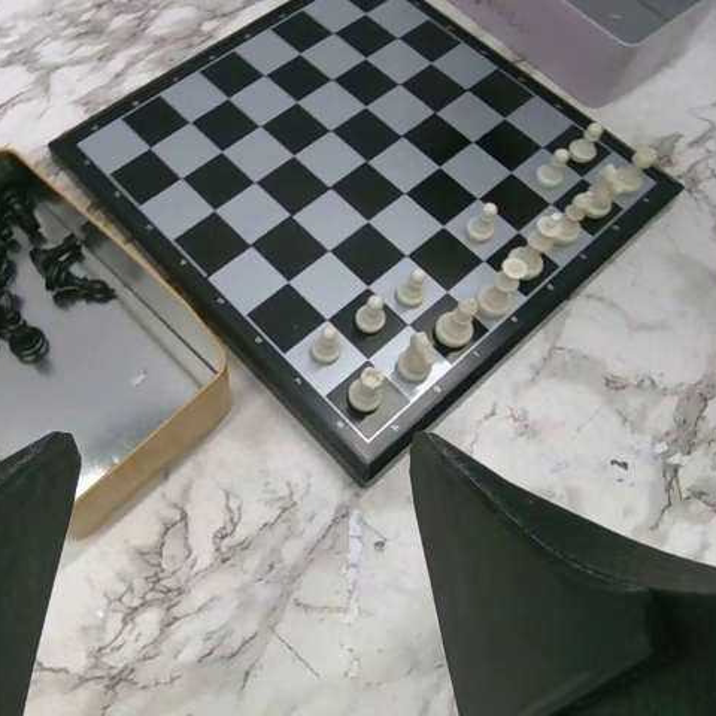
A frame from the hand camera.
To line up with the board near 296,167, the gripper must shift right.
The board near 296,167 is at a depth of 39.6 centimetres.
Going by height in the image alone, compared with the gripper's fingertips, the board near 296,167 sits higher.
